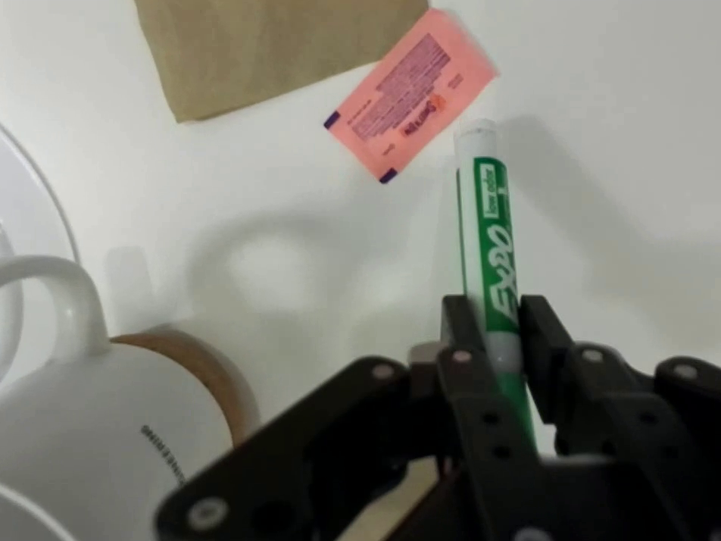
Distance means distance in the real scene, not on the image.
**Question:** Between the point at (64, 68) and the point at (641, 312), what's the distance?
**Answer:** 0.252 meters

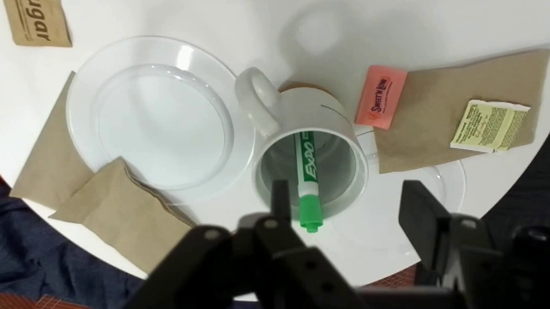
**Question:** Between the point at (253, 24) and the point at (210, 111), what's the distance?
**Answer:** 0.092 meters

